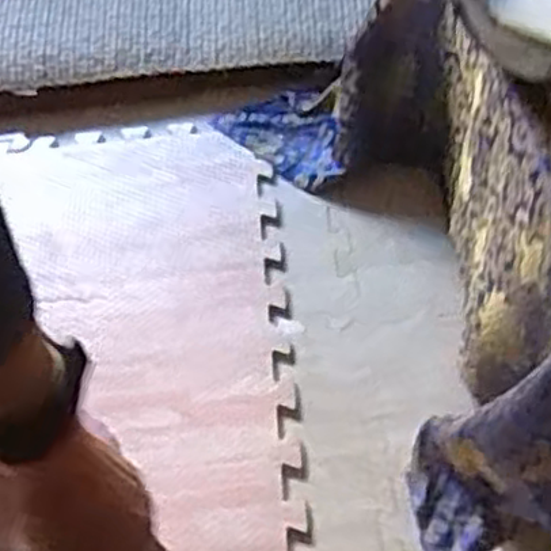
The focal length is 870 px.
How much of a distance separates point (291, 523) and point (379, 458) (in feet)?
0.335

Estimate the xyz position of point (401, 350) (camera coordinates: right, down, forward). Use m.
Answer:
(0.131, 0.075, 0.924)

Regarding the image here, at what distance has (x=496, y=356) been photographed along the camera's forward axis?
2.627 feet

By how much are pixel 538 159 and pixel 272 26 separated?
524 millimetres

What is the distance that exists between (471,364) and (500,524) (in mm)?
143

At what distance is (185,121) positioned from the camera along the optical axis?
3.506ft

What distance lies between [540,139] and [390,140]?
425 millimetres

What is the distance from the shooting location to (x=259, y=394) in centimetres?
90.9

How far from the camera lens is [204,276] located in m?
0.966

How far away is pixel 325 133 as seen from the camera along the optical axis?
1032 mm

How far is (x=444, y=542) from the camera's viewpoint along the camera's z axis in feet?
2.728

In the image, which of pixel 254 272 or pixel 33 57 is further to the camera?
pixel 33 57

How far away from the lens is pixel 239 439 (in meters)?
0.894

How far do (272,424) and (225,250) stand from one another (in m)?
0.201

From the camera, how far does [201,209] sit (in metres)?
1.010

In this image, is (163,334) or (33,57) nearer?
(163,334)

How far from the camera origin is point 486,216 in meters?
0.797

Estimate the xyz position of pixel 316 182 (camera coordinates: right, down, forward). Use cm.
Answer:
(4.9, -11.0, 101.9)

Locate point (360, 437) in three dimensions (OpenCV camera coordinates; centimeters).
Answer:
(8.4, 15.4, 88.3)

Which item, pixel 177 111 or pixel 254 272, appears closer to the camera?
pixel 254 272

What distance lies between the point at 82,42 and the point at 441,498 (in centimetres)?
67.9
